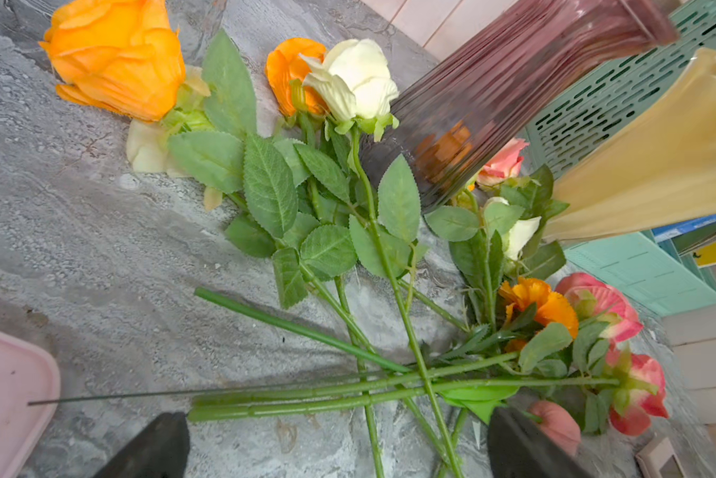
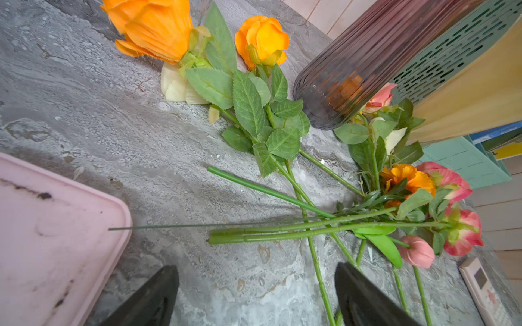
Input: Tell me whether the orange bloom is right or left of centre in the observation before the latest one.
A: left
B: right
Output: A
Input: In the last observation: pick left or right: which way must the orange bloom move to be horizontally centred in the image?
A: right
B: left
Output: B
